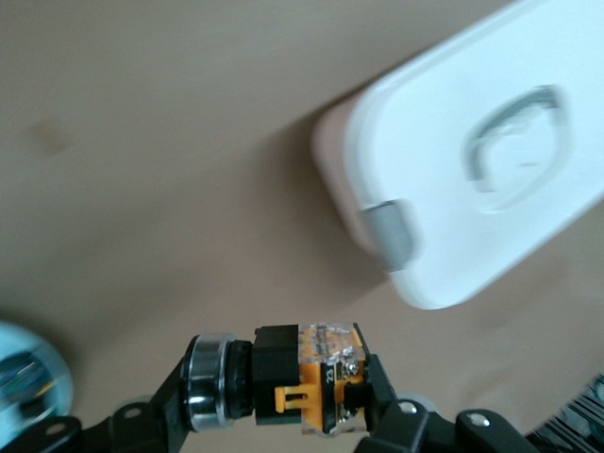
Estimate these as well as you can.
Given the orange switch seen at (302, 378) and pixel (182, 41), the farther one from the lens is pixel (182, 41).
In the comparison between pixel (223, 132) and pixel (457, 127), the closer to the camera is pixel (457, 127).
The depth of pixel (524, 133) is 0.350 m.
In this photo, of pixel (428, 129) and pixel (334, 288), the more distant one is pixel (334, 288).
